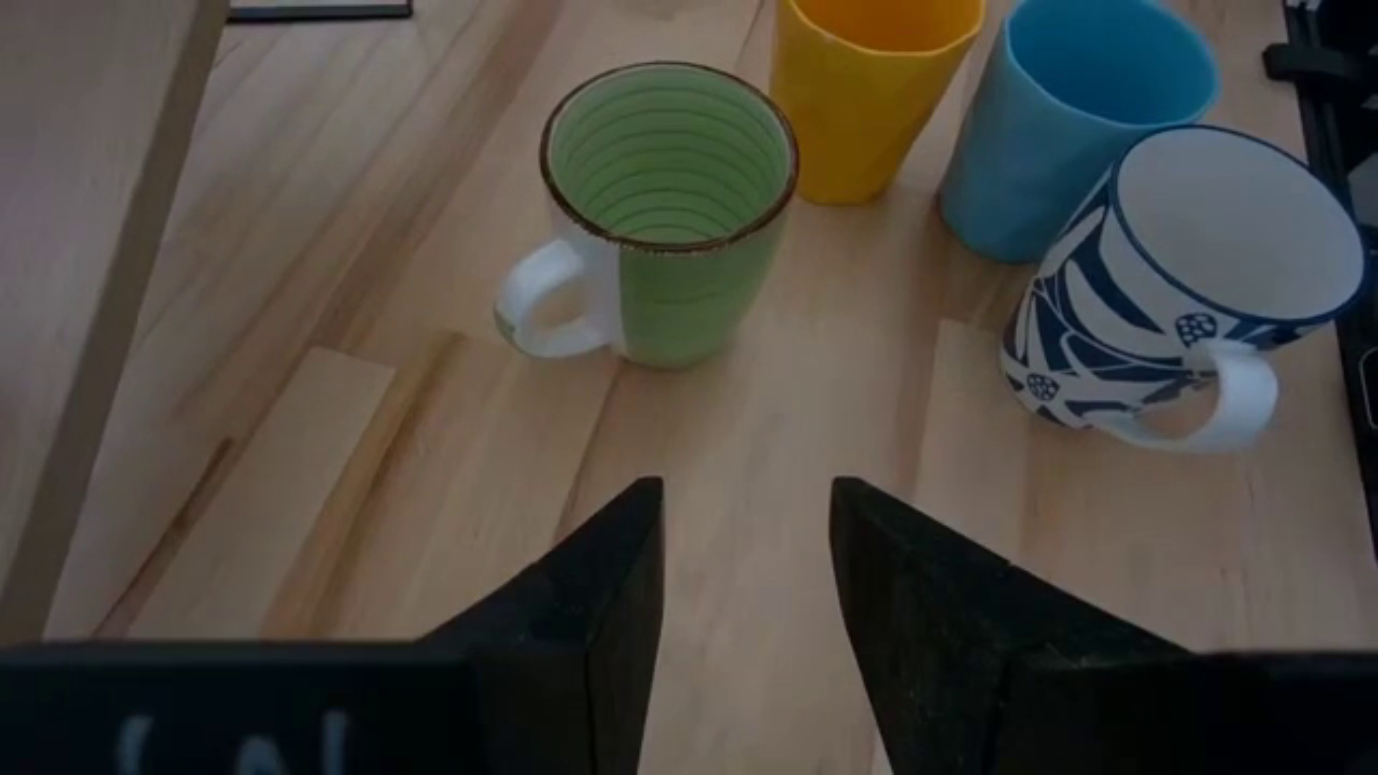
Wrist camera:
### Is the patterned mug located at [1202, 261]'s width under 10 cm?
Yes.

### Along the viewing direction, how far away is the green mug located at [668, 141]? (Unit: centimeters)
27

